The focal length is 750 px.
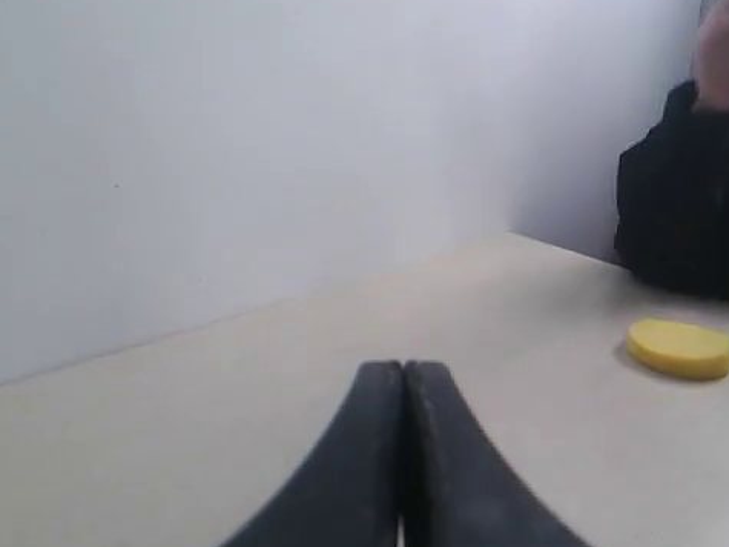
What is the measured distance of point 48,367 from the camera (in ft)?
2.378

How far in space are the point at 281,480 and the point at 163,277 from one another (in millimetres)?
280

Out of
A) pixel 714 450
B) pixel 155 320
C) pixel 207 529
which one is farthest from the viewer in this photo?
pixel 155 320

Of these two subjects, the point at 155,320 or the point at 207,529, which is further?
the point at 155,320

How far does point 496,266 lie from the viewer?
98.1cm

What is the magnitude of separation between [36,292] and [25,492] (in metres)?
0.188

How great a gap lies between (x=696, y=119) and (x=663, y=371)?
0.268m

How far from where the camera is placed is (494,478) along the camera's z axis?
84 mm

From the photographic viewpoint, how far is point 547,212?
3.794 ft

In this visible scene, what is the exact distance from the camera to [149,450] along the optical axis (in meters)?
0.614

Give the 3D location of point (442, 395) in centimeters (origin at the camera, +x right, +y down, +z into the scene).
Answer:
(1.1, 1.7, 10.5)

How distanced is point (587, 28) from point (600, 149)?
0.688 feet

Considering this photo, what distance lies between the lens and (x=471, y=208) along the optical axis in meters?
1.036

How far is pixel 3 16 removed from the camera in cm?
59.0

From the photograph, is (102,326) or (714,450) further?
(102,326)

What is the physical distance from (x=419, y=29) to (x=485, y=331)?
1.169ft

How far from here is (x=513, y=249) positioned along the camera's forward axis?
1.038 m

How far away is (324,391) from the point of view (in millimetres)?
695

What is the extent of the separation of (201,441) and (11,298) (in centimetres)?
21.5

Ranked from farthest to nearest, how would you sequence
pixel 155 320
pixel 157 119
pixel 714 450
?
pixel 155 320 > pixel 157 119 > pixel 714 450

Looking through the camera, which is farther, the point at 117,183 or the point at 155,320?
the point at 155,320

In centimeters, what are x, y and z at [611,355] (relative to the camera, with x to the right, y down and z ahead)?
(24.4, 8.1, 74.6)

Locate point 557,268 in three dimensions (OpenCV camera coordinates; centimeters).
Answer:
(25.2, -0.7, 97.4)
